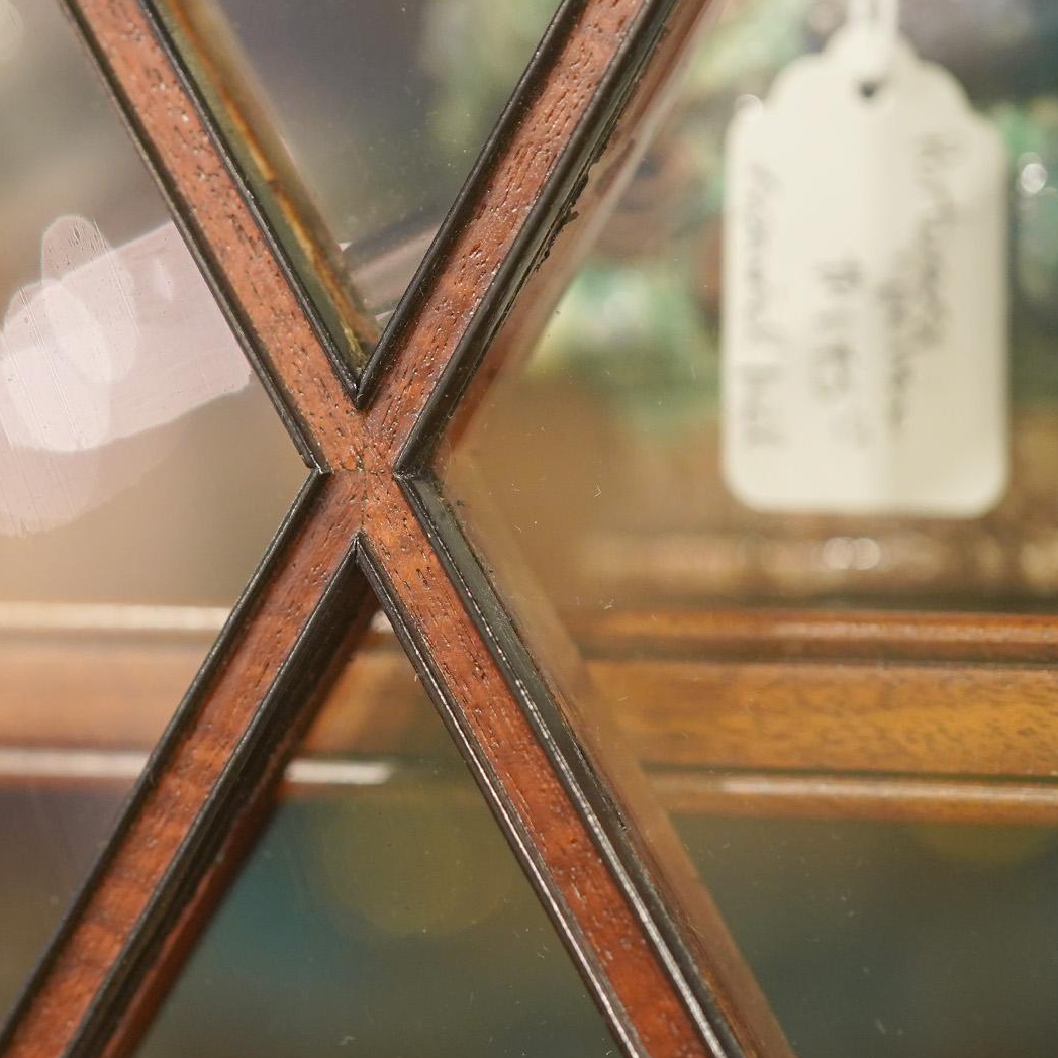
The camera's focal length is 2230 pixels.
A grasp on the white paper price tag at pixel column 866, row 291 requires a jaw opening of about 3 cm.
The camera sees the white paper price tag at pixel column 866, row 291 at a depth of 21 cm.
The physical length of the white paper price tag at pixel column 866, row 291 comes to roughly 5 cm.
